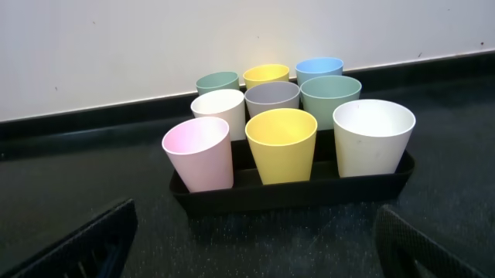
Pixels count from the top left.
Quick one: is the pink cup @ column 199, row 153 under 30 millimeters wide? No.
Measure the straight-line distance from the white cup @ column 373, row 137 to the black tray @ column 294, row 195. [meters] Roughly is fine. 0.10 meters.
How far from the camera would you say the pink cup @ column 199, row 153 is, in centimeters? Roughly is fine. 26 centimeters.
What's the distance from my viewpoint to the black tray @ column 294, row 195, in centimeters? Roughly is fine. 27 centimeters.
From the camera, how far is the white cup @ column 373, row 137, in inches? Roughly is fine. 9 inches.
